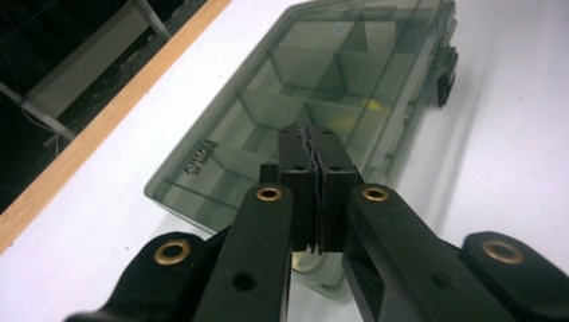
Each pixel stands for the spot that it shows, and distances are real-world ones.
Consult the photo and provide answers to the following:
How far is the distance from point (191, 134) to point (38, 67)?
1756 millimetres

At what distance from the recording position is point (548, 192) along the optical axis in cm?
15.1

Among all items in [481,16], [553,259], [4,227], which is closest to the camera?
[553,259]

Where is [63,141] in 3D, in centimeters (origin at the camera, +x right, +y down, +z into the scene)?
(-123.8, -11.0, 162.0)

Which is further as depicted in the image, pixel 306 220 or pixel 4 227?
pixel 4 227

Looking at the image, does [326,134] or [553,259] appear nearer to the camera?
[326,134]

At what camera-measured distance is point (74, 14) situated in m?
1.437

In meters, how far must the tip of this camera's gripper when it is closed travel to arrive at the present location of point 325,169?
0.025

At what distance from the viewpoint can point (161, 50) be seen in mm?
451

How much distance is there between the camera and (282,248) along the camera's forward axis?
6.0 cm

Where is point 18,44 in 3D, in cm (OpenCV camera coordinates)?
(-125.1, -54.6, 136.0)

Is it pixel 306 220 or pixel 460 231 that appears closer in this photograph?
pixel 306 220

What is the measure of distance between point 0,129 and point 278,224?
1993 mm

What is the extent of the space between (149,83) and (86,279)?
271 millimetres

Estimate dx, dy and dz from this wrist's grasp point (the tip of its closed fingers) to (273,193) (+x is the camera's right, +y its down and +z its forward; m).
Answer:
(-0.013, 0.007, -0.031)

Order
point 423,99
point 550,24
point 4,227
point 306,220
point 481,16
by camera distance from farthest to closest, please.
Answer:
point 4,227
point 481,16
point 550,24
point 423,99
point 306,220

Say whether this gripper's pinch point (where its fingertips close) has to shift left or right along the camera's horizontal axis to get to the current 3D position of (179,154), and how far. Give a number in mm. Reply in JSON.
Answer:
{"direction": "left", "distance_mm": 81}

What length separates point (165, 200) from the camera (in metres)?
0.184

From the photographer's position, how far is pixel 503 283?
0.052 m

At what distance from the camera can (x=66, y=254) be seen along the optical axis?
241mm

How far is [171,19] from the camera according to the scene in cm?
214.2

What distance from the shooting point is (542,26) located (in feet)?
0.695

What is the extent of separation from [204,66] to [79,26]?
1591mm

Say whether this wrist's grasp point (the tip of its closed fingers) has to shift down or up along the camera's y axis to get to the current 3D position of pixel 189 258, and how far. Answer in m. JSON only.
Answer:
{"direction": "down", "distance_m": 0.018}

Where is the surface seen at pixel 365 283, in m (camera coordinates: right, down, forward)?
(0.021, 0.031, 0.074)

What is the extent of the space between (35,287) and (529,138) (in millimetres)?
367

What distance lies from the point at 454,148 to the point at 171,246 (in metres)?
0.178
